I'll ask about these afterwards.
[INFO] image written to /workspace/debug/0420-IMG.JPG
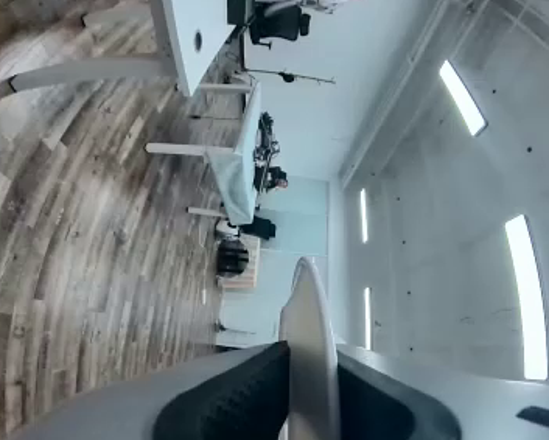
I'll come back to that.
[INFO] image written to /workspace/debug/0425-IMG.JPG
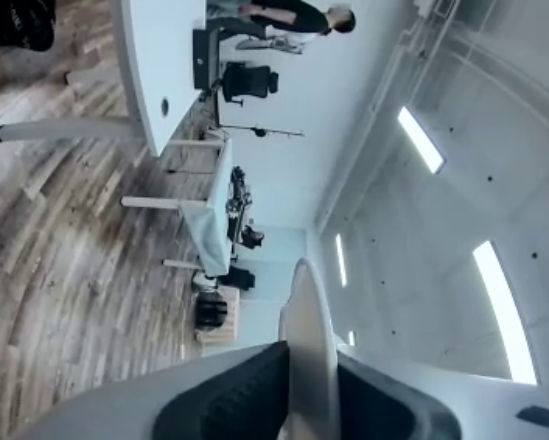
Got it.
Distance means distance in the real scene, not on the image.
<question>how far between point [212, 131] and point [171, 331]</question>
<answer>278 cm.</answer>
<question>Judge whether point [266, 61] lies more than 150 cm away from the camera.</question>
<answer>Yes.</answer>
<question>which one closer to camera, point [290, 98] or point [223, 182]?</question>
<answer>Point [223, 182].</answer>
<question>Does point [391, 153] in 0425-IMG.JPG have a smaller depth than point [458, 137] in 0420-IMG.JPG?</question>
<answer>No.</answer>
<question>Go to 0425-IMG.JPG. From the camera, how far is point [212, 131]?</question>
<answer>335 cm.</answer>
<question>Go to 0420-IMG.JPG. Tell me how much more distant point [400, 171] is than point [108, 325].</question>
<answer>347 cm.</answer>
